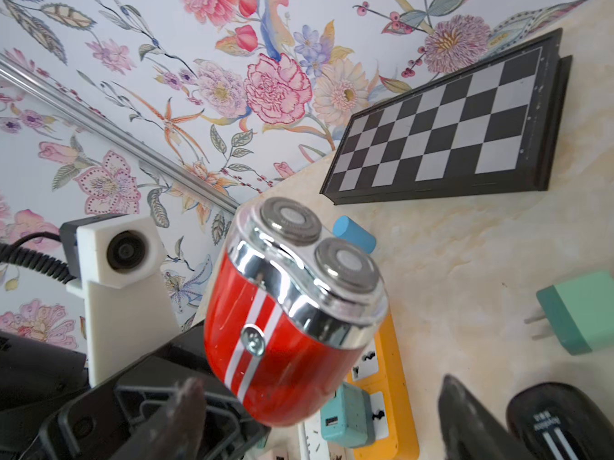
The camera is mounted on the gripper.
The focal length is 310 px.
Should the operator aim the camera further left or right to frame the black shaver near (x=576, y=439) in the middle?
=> right
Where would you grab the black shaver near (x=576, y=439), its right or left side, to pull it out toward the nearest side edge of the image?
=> right
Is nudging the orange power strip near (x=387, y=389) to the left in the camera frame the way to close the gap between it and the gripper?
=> yes
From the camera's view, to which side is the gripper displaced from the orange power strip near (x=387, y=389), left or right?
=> left
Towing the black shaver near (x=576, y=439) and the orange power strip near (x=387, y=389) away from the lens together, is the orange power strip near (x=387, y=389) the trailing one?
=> no
